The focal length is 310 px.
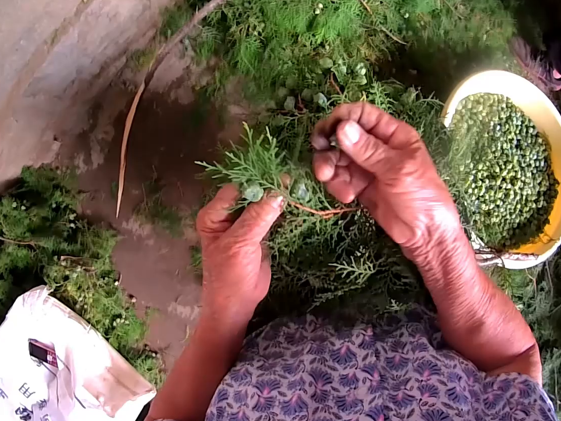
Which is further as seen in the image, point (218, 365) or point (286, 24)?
point (286, 24)

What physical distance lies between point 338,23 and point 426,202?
2.119 feet

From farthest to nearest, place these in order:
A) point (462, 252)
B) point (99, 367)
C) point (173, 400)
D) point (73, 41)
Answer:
point (99, 367), point (73, 41), point (173, 400), point (462, 252)

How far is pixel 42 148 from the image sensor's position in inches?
30.03

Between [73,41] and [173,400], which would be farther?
[73,41]

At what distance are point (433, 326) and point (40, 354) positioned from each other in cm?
95.4

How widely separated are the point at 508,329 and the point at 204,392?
297mm

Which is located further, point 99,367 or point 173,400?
point 99,367

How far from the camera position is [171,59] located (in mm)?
780

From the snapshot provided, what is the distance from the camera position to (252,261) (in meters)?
0.24

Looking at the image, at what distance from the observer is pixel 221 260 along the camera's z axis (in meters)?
0.23

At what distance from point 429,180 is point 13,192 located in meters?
1.00

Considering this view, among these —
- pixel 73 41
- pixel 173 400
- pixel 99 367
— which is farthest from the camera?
pixel 99 367

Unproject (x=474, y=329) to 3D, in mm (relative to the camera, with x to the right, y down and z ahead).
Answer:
(177, 102, 224)

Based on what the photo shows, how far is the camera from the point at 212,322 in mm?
243

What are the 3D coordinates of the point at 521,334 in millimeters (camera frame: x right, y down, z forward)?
(233, 110, 210)

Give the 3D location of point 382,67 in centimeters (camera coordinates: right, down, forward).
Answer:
(26.5, -37.3, 70.9)

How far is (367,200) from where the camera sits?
245 mm

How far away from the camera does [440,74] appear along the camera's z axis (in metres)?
0.71

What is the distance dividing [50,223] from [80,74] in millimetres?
451

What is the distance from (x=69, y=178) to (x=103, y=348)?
0.54m

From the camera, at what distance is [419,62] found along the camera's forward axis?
70.5cm

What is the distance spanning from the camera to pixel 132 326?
2.592 feet
